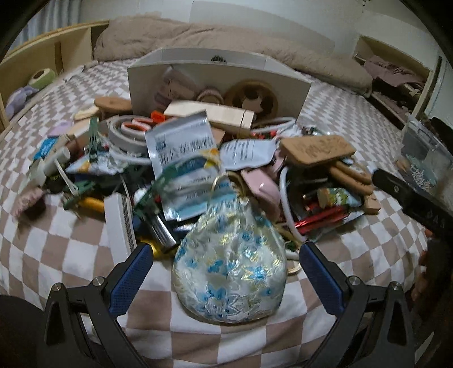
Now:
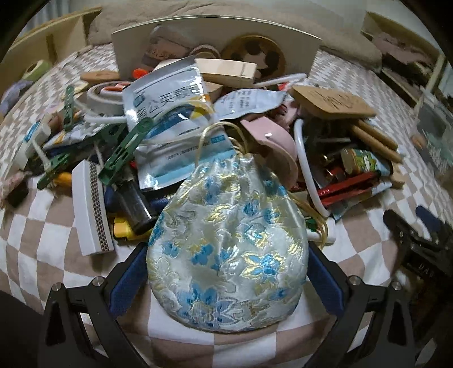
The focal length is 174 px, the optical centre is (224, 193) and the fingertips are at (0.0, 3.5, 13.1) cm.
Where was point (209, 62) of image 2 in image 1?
[214, 108]
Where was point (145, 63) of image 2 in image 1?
[157, 100]
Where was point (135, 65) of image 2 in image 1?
[147, 101]
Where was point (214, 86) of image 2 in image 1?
[219, 135]
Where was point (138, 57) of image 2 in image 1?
[150, 93]
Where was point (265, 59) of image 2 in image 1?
[261, 103]
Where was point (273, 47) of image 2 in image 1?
[268, 93]
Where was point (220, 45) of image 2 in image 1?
[223, 88]
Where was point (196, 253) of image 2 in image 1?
[210, 265]
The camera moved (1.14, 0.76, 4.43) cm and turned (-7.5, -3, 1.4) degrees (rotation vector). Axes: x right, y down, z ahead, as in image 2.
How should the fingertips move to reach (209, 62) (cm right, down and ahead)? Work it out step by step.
Same point in image 1: (214, 108)
Lens distortion: too large to triangulate
Estimated depth: about 15.7 cm
Right of the camera: about -1.8 cm
Down from the camera: about -15.1 cm
From the fingertips = (right, down, depth) - fingertips = (-1.8, -15.1, 15.7) - (0.0, 3.5, 13.1) = (-1.8, -18.6, 2.6) cm
If I closed now, would that point be between the fingertips? no
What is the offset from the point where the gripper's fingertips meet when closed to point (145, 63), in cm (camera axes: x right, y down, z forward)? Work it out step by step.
Same point in image 1: (157, 100)
Lens distortion: too large to triangulate
Estimated depth: about 16.8 cm
Right of the camera: about -10.7 cm
Down from the camera: about -17.7 cm
From the fingertips = (right, down, depth) - fingertips = (-10.7, -17.7, 16.8) - (0.0, 3.5, 13.1) = (-10.7, -21.2, 3.7) cm
If I closed now, would that point be between the fingertips? no
